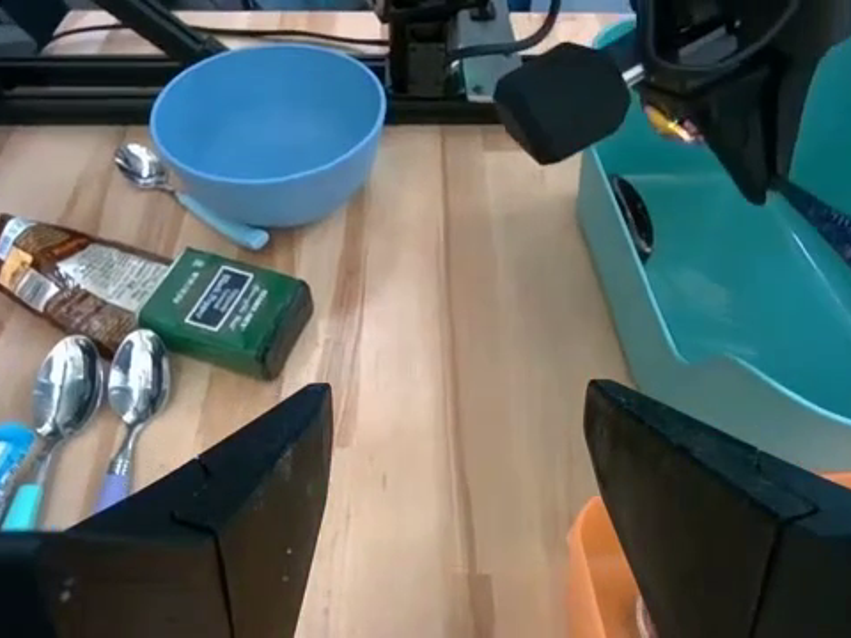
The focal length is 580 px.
If the robot's other arm moved the dark green box seen at (229, 311) into line with this gripper, toward which side of the image would it move it?
A: left
B: right
Answer:
B
Across the image, toward the brown packet, which way does the blue bowl seen at (268, 114) need to go? Left or right?
A: left
B: right
Answer:
A
If the brown packet were slid to the blue bowl seen at (268, 114), which way would it move in the image, down or up?
A: up
B: down
Answer:
A
The dark green box seen at (229, 311) remains still. In the picture, must the blue bowl seen at (268, 114) travel down or up to get to it?
A: down
B: up
Answer:
A
Would going 67 cm forward leave the gripper's fingertips short of the blue bowl seen at (268, 114)?
A: No
B: Yes
Answer:
A
